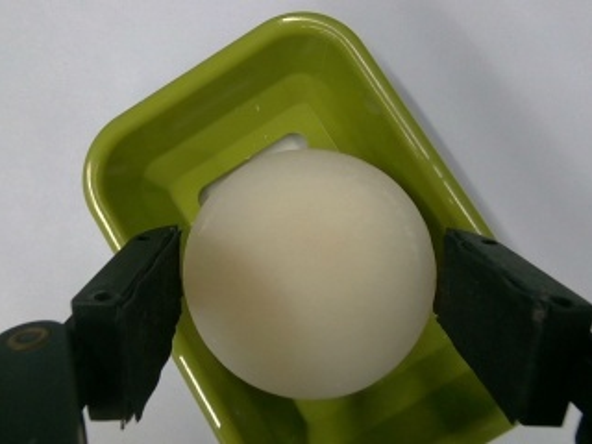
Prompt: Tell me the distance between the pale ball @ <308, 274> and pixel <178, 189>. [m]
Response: 0.076 m

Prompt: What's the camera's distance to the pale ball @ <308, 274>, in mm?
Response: 78 mm

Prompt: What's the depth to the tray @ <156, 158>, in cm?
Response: 12.9 cm

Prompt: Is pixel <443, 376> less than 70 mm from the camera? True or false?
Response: false

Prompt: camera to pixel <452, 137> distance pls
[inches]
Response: 5.8 in

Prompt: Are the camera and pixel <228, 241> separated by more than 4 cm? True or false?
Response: true

